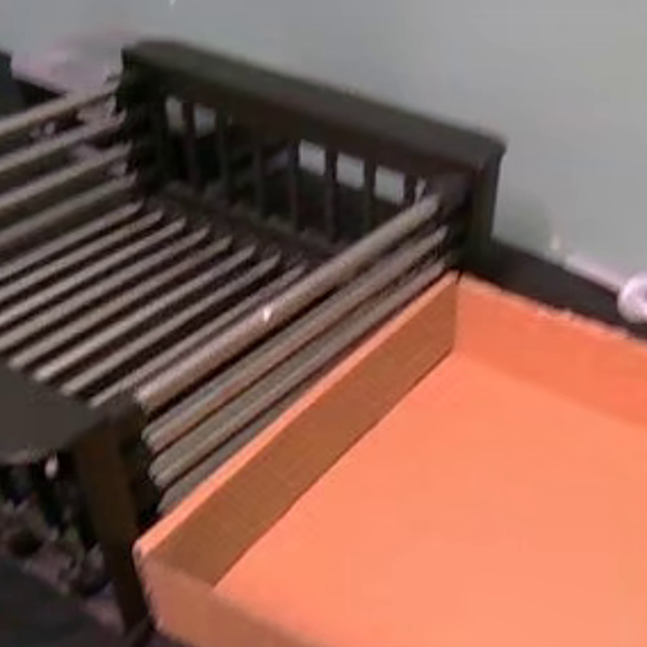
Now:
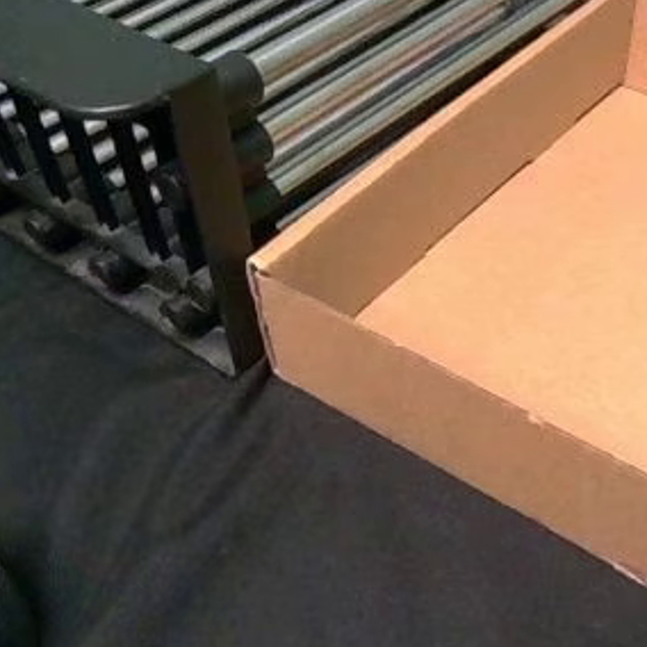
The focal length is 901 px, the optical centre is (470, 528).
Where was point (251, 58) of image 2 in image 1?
[136, 395]
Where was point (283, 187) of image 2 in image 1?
[163, 481]
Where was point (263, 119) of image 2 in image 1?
[145, 435]
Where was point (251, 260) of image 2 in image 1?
[136, 546]
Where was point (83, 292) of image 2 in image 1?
out of view
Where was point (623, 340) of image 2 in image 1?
[450, 583]
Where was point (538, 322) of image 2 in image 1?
[380, 570]
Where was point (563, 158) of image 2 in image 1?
[402, 421]
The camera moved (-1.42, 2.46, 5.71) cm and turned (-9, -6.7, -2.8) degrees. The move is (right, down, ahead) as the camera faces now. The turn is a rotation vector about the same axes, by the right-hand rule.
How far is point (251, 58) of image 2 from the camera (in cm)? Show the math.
Match in image 1: (136, 395)
Lens distortion: small
Without the rotation = (136, 395) rotated by (9, 6.7, 2.8) degrees = (252, 239)
Disparity in y = 239 - 58 = 181 px
Pixels from centre = 239 - 528 = -289 px
Depth = (focal length × move down - pixels from centre × move ahead) / disparity = (901 × 2.46 - (-289) × 5.71) / 181 = (2216.46 - (-1650.19)) / 181 = 3866.65 / 181 = 21.4 cm
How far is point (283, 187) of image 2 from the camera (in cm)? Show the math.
Match in image 1: (163, 481)
Lens distortion: small
Without the rotation = (163, 481) rotated by (9, 6.7, 2.8) degrees = (277, 328)
Disparity in y = 328 - 187 = 141 px
Pixels from centre = 328 - 528 = -200 px
Depth = (focal length × move down - pixels from centre × move ahead) / disparity = (901 × 2.46 - (-200) × 5.71) / 141 = (2216.46 - (-1142)) / 141 = 3358.46 / 141 = 23.8 cm
